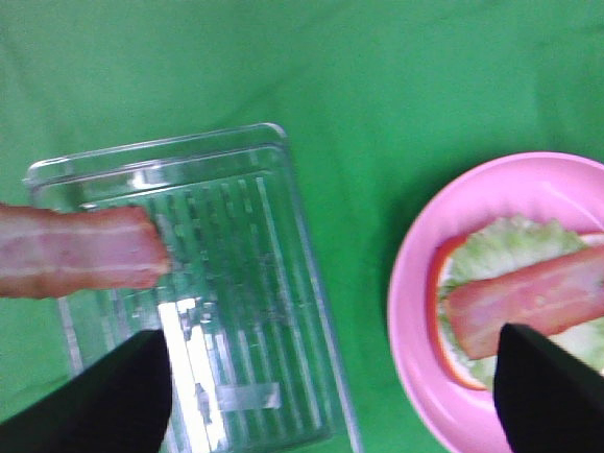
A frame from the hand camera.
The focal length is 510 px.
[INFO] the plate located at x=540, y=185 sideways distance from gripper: Right: 14.1 centimeters
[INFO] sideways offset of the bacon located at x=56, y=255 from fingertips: Left: 13.6 centimeters
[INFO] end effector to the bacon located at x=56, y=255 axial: 13.9 centimeters
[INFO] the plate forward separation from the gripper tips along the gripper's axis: 22.7 centimeters
